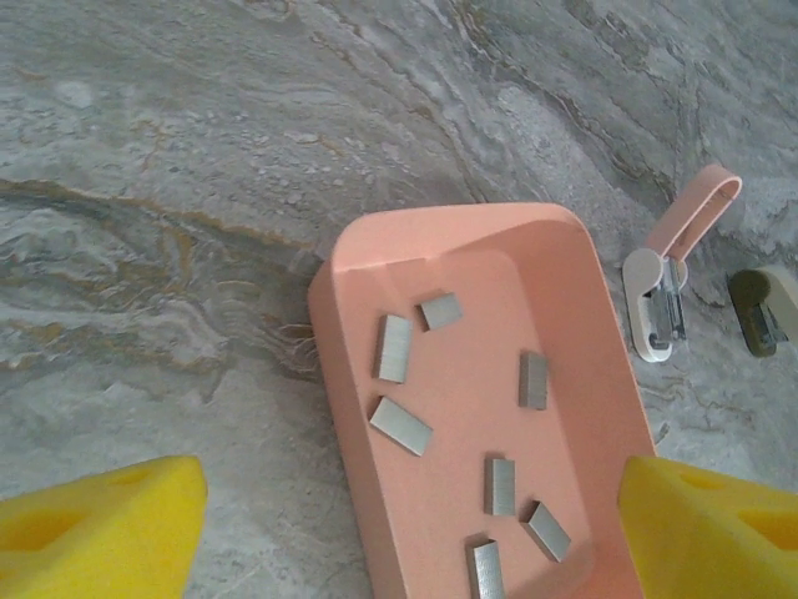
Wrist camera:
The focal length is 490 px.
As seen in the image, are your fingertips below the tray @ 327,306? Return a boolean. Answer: true
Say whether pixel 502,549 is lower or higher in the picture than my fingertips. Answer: lower
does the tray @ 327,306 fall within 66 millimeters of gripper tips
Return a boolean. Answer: false
